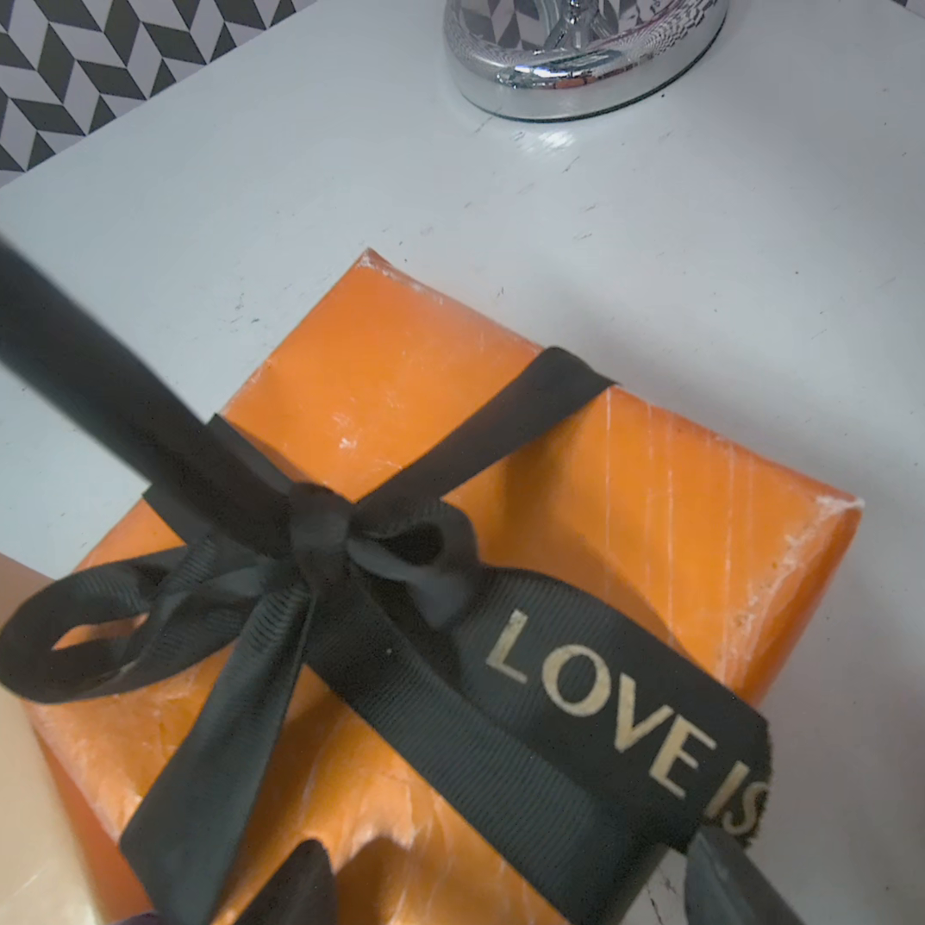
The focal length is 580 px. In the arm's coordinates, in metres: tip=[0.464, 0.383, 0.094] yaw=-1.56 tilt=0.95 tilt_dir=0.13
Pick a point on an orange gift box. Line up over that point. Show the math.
Orange gift box: pixel (412, 384)
Going straight down, the gripper lands at: (461, 861)
Gap right in the picture ≈ -0.013 m
Gap up in the picture ≈ 0.096 m
Picture right, in the arm's axes = (cos(yaw), sin(yaw)) = (cos(-1.56), sin(-1.56)) = (0.011, -1.000)
Picture up, in the arm's axes = (-sin(yaw), cos(yaw)) = (1.000, 0.011)
Move = gap right * picture right + gap up * picture up = -0.013 * (0.011, -1.000) + 0.096 * (1.000, 0.011) = (0.096, 0.014) m
Goal = tip + move = (0.464, 0.383) + (0.096, 0.014) = (0.560, 0.397) m
Length of the move = sqrt(0.096^2 + 0.014^2) = 0.097 m
Lined up before the move (within 0.02 m)? 0.097 >= 0.02, so no
